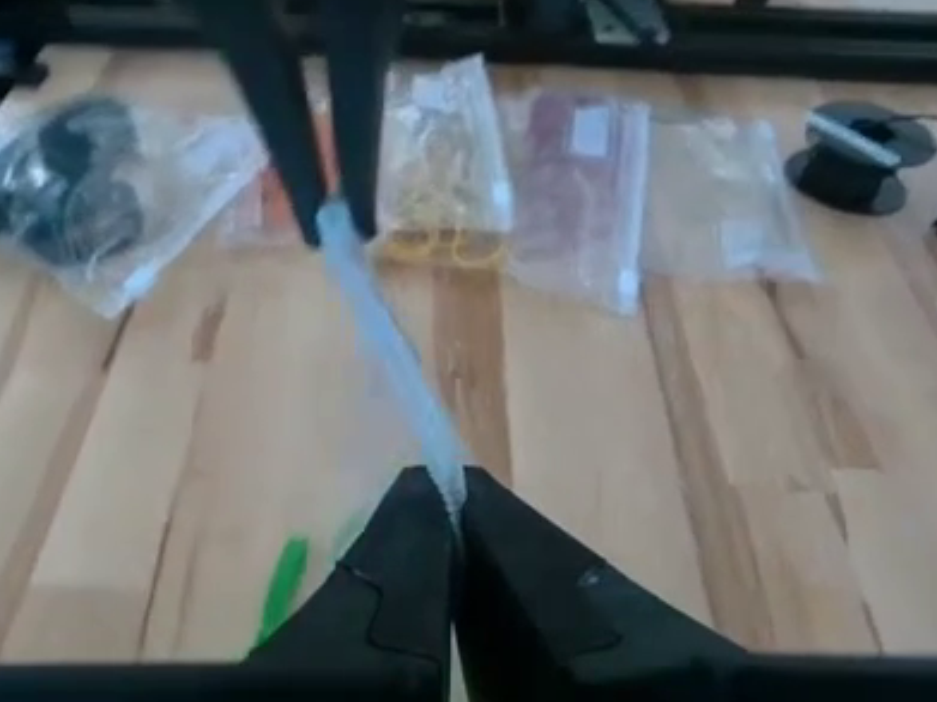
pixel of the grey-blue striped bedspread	not in frame
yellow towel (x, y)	can't see any yellow towel
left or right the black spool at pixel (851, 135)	right
